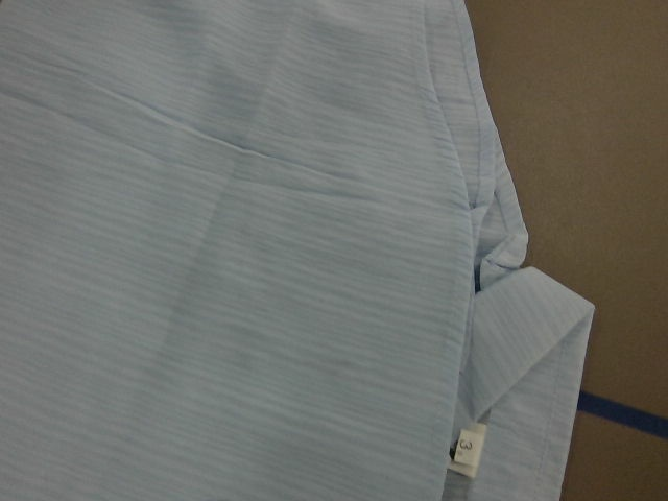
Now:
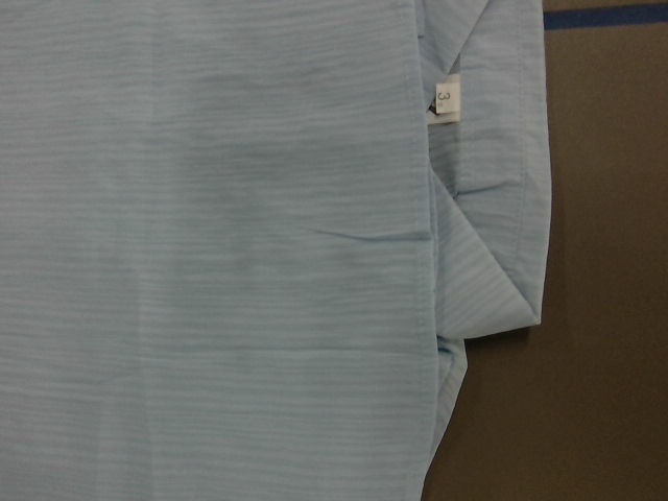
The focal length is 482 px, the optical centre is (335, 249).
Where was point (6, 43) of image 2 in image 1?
[34, 200]
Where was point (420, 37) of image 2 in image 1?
[458, 373]
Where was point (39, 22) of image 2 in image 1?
[78, 193]
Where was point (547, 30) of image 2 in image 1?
[579, 411]
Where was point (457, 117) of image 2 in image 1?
[473, 473]
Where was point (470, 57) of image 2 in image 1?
[500, 413]
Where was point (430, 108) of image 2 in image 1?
[450, 451]
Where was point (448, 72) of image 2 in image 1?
[476, 420]
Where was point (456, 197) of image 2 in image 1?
out of view
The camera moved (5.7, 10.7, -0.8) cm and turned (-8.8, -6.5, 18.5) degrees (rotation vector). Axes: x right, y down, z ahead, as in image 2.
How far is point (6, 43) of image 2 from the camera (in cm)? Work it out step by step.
Match in image 1: (34, 200)
Lens distortion: small
With the camera's turn undone = (34, 200) rotated by (8.8, 6.5, -18.5) degrees = (90, 216)
Parallax in y = 216 - 43 = 173 px
Pixels from centre = 216 - 249 = -33 px
Depth = (focal length · move down - pixels from centre · move ahead) / parallax = (482 · 10.7 - (-33) · (-0.8)) / 173 = (5157.4 - 26.4) / 173 = 5131 / 173 = 29.7 cm
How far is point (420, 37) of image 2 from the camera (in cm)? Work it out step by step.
Match in image 1: (458, 373)
Lens distortion: small
With the camera's turn undone = (458, 373) rotated by (8.8, 6.5, -18.5) degrees = (536, 246)
Parallax in y = 246 - 37 = 209 px
Pixels from centre = 246 - 249 = -3 px
Depth = (focal length · move down - pixels from centre · move ahead) / parallax = (482 · 10.7 - (-3) · (-0.8)) / 209 = (5157.4 - 2.4) / 209 = 5155 / 209 = 24.7 cm
